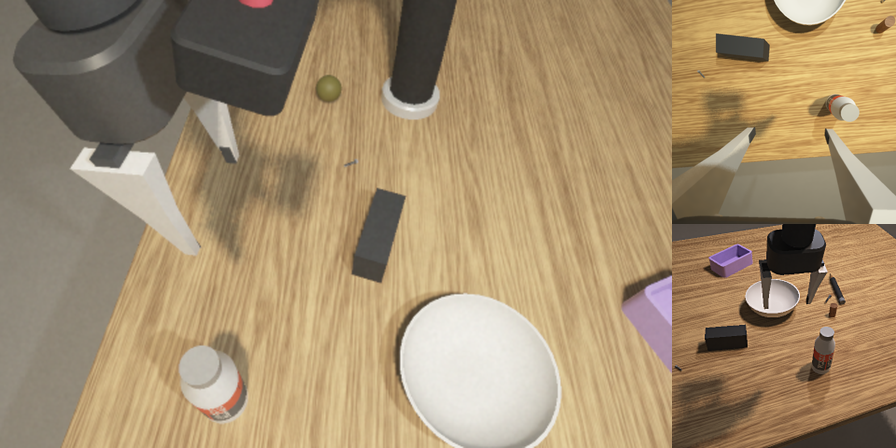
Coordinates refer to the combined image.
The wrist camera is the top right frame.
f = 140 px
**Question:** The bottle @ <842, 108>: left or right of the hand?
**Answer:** right

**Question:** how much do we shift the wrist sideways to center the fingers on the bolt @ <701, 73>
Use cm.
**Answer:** left: 23.5 cm

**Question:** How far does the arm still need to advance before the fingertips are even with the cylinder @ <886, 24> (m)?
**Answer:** 0.195 m

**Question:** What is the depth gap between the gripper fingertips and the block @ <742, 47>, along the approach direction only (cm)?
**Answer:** 18.7 cm

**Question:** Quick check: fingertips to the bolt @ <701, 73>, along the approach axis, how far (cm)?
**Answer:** 22.4 cm

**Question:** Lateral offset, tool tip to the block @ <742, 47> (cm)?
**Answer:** left: 10.9 cm

